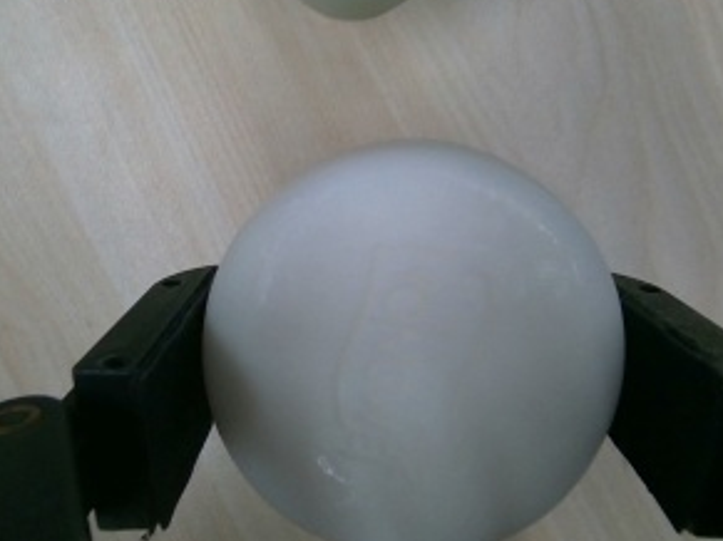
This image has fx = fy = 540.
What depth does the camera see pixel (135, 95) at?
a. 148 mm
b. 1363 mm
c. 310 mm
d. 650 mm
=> a.
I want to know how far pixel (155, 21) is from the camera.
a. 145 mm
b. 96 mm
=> a.
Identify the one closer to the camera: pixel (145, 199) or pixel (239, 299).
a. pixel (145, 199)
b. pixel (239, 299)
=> b.
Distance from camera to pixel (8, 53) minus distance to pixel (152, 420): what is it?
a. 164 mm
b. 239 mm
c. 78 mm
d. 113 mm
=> c.
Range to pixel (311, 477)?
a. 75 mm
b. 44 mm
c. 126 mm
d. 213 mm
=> a.
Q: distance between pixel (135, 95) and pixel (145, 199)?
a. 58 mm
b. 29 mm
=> b.
